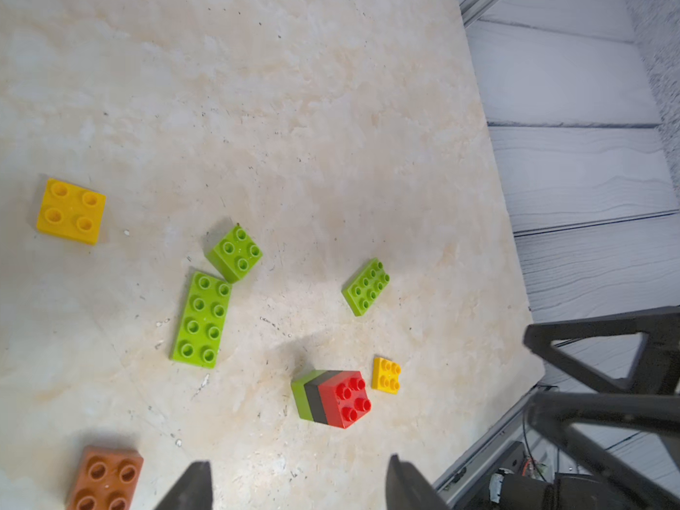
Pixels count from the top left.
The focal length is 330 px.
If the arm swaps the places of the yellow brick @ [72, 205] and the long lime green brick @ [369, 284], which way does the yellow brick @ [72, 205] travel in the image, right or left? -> right
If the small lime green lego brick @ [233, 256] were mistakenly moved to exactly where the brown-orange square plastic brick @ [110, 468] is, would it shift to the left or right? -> left
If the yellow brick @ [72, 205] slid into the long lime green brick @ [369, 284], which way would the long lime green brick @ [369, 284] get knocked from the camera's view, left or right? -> right
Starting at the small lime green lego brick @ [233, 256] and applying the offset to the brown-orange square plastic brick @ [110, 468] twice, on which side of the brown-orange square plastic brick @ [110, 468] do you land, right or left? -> left
